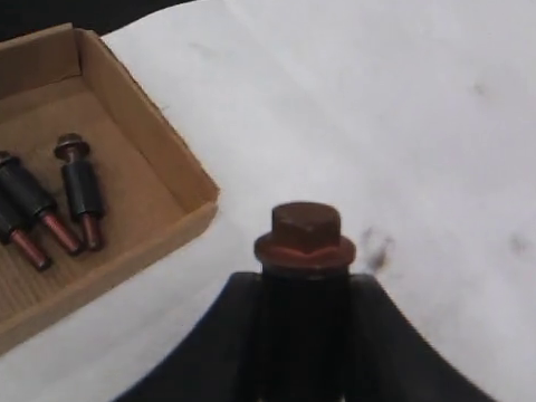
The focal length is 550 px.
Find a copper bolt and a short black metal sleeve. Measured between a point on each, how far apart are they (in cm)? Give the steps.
Copper bolt: pixel (20, 239), depth ≈ 29.6 cm
Short black metal sleeve: pixel (83, 191), depth ≈ 31.3 cm
Difference in the image plane ≈ 3.6 cm
Depth difference = 31.3 - 29.6 = 1.7 cm
Total distance = sqrt(difference in the image plane^2 + depth difference^2) = sqrt(3.6^2 + 1.7^2) = 4.0 cm
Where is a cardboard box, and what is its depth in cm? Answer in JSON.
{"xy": [26, 91], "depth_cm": 35.7}
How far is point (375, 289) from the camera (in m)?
0.107
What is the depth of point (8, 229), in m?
0.296
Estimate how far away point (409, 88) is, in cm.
46.1
